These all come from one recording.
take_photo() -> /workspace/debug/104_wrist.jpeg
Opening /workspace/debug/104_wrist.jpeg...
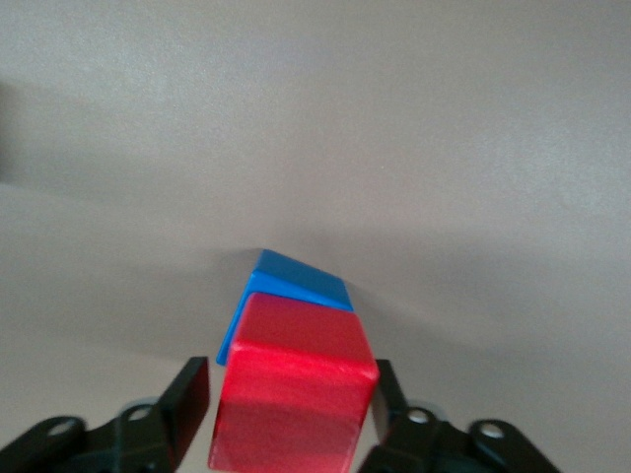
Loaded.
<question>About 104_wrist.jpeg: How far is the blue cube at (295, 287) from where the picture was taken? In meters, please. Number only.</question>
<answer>0.177</answer>
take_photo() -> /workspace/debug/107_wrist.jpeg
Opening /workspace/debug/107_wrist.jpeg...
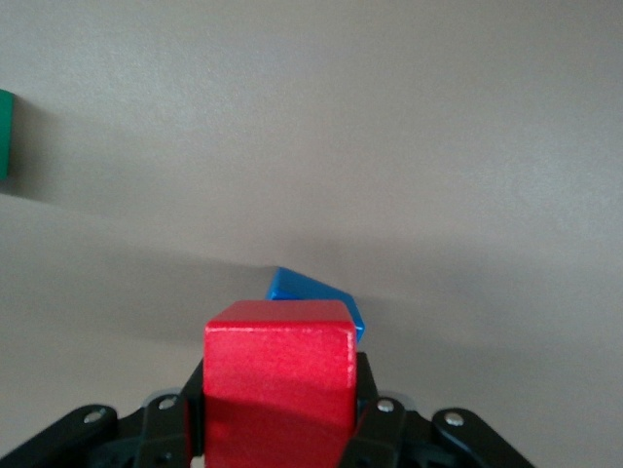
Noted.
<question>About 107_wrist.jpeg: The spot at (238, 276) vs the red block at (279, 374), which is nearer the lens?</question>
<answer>red block at (279, 374)</answer>
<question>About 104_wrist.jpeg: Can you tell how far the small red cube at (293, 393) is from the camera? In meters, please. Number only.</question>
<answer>0.127</answer>
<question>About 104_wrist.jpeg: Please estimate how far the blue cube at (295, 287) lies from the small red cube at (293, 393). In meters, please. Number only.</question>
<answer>0.058</answer>
